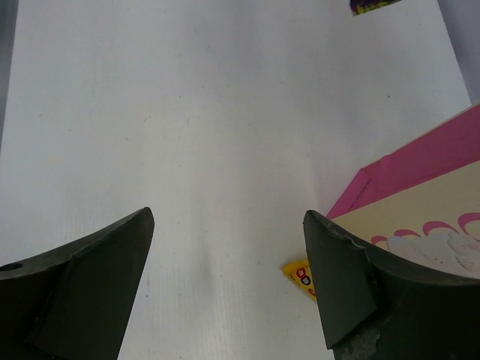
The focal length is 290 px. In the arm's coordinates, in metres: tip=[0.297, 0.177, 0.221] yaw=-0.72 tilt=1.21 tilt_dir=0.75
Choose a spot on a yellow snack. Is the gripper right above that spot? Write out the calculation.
Yellow snack: at (297, 270)
Where the gripper would land: (190, 252)
Offset right in the picture ~ 0.124 m
Offset up in the picture ~ -0.019 m
Picture right, in the arm's axes = (cos(yaw), sin(yaw)) = (cos(-0.72), sin(-0.72)) = (0.752, -0.659)
Picture up, in the arm's axes = (-sin(yaw), cos(yaw)) = (0.659, 0.752)
Move = offset right * picture right + offset up * picture up = 0.124 * (0.752, -0.659) + (-0.019) * (0.659, 0.752) = (0.081, -0.096) m
Target = tip + move = (0.297, 0.177) + (0.081, -0.096) = (0.378, 0.081) m
Length of the move = sqrt(0.081**2 + (-0.096)**2) = 0.126 m
Lined up (within 0.02 m)? 0.126 >= 0.02, so no
